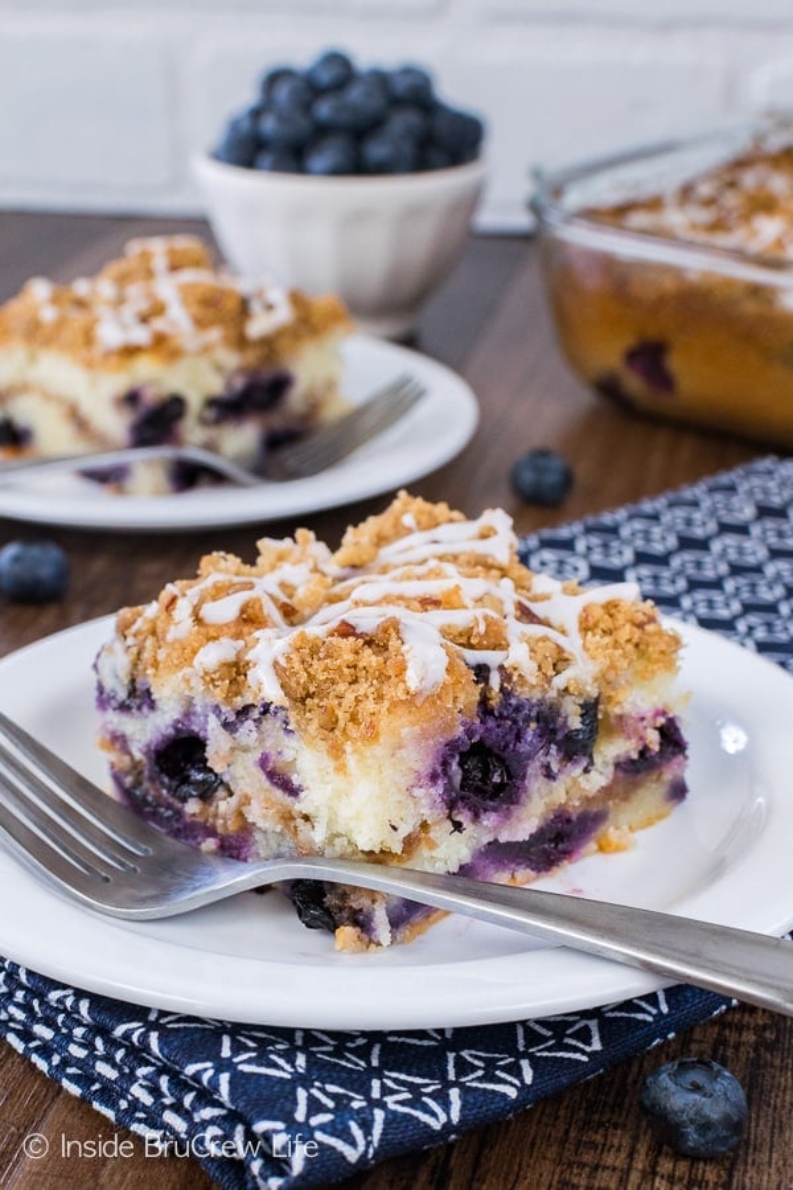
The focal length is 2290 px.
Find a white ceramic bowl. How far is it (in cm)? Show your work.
Position in the image: (345, 233)
Endpoints: (210, 217), (461, 246)
Size in the image = √((461 - 210)² + (246 - 217)²) = 253 px
Physical size ≈ 9.5 cm
Depth = focal length × physical size / size in the image = 2290 × 9.5 / 253 = 86.0 cm
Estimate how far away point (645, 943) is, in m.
0.47
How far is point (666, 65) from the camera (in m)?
1.10
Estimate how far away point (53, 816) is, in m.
0.53
